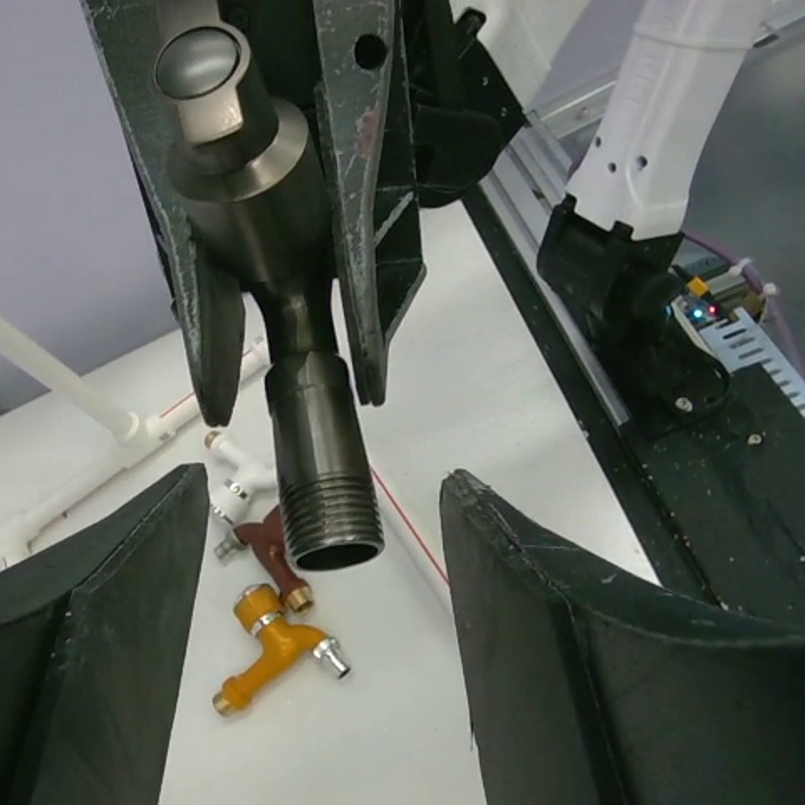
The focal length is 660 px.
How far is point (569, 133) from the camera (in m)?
0.70
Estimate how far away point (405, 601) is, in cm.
52.5
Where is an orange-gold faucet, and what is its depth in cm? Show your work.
Pixel: (285, 641)
Edges: (248, 587), (278, 675)
Size in pixels = sqrt((278 - 248)**2 + (675 - 587)**2) = 93 px
Actual size ~ 7.3 cm
Distance = focal length * actual size / size in pixels = 660 * 7.3 / 93 = 51.8 cm
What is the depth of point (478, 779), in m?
0.45
